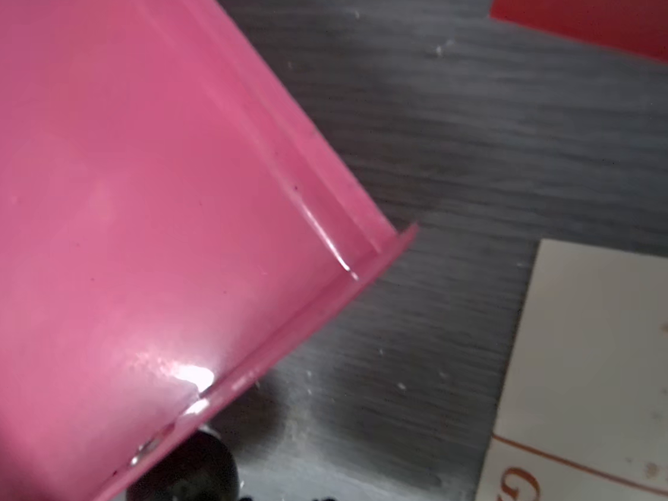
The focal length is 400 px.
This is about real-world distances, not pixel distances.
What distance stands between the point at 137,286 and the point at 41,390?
0.051m

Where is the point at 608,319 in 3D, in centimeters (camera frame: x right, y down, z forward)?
(6.6, 1.6, 10.4)

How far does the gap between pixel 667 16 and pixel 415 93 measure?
5.4cm

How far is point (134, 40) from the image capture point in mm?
109

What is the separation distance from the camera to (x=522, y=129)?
105 mm

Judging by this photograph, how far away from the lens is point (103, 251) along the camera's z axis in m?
0.113

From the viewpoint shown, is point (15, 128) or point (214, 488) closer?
point (214, 488)

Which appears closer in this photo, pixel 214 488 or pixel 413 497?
pixel 214 488

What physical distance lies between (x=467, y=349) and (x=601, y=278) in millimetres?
35

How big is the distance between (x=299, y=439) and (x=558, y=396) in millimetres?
73

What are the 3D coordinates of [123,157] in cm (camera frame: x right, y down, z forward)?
(-6.0, -2.4, 11.1)

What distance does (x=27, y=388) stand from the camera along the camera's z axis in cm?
12.1

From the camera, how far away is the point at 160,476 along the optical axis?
9.0cm

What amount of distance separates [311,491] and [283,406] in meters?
0.028

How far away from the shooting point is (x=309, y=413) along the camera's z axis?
12.0cm

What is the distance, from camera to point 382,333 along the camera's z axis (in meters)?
0.115

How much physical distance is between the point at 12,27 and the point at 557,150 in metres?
0.152

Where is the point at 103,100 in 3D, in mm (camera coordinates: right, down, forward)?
(-66, -39, 111)

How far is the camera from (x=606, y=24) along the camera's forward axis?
101 mm

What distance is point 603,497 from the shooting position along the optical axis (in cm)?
10.6
